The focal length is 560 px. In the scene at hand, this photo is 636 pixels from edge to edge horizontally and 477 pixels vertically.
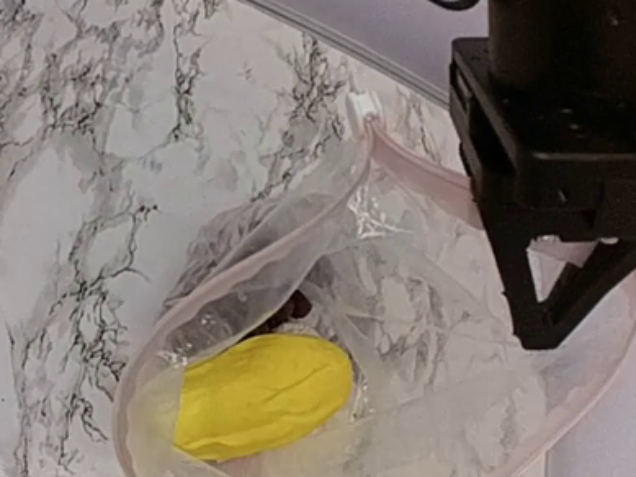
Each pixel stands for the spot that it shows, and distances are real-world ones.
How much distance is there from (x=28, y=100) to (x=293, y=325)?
0.856 ft

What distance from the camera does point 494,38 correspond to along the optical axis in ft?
0.47

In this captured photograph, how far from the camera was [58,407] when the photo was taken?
1.027ft

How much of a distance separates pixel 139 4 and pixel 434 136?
1.135 feet

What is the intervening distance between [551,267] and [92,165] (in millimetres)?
315

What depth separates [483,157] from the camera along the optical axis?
0.15 metres

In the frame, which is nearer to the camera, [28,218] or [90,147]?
[28,218]

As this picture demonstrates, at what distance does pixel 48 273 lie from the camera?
1.103 ft

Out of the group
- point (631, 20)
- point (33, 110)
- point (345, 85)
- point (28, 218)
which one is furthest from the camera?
point (345, 85)

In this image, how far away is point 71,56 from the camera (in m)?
0.40

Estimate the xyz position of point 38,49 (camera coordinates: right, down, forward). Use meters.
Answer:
(-0.212, -0.149, 0.382)

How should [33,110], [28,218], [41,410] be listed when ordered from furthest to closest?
[33,110] > [28,218] > [41,410]

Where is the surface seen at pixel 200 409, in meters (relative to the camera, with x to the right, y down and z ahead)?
(-0.059, 0.088, 0.276)

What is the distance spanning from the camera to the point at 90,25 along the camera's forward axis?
0.42m

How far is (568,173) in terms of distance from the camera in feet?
0.37

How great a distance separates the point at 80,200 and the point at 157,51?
0.16 metres

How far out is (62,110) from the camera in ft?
1.24

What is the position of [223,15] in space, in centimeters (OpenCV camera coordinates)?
(-8.5, -21.3, 50.4)

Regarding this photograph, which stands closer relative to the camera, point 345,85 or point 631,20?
point 631,20

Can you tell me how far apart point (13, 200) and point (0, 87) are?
9.2 centimetres

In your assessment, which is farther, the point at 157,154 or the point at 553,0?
the point at 157,154

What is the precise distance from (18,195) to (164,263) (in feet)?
0.37

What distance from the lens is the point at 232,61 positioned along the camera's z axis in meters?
0.49
